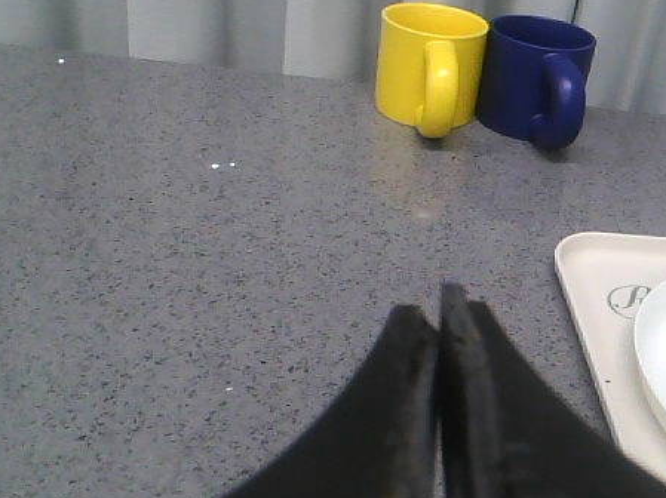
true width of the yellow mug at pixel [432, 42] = 8.3 centimeters
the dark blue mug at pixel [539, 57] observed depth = 56.4 centimeters
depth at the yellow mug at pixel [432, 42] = 55.9 centimeters
